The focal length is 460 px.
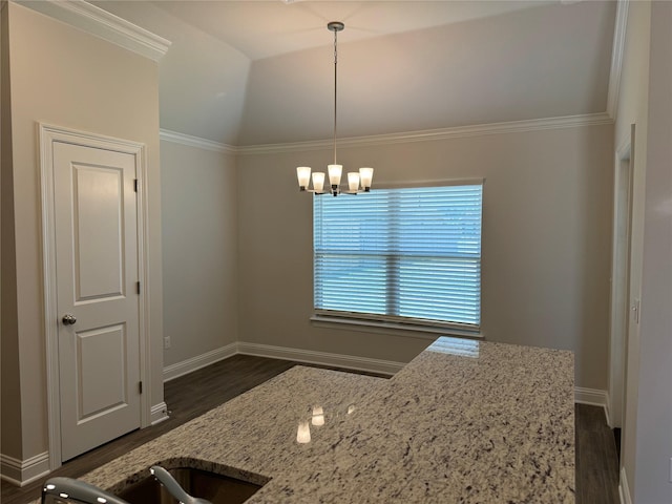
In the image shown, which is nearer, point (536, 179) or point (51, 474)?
point (51, 474)

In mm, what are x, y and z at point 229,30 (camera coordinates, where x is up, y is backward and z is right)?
(1783, -3707, -860)

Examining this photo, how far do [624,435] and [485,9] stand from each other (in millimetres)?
2925

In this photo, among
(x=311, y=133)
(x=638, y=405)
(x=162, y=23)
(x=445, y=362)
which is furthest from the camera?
(x=311, y=133)

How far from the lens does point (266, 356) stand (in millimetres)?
5512

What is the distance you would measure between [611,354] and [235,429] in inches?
132

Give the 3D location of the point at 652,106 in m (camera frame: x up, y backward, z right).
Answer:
(0.69, -2.20, 1.51)

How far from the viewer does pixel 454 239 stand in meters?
4.53

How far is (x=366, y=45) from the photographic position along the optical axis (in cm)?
386

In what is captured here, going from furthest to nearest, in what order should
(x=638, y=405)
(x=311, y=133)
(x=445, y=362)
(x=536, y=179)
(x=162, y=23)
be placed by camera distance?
(x=311, y=133), (x=536, y=179), (x=162, y=23), (x=638, y=405), (x=445, y=362)

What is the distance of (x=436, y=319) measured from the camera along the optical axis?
184 inches

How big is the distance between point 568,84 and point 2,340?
14.7ft

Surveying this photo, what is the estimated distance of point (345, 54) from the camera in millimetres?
3975

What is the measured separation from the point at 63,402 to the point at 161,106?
8.56 feet

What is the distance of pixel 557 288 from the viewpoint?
162 inches

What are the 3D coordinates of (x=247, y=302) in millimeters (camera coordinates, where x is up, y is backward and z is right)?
(-620, -5594, -1080)

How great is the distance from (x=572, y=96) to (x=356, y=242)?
244 cm

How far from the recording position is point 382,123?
4.60m

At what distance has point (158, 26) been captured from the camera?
347 cm

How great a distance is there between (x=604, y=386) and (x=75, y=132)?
459 centimetres

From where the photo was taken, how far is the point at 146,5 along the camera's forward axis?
3.27 metres

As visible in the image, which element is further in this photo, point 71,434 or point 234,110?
point 234,110

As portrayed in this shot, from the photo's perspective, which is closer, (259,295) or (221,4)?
(221,4)
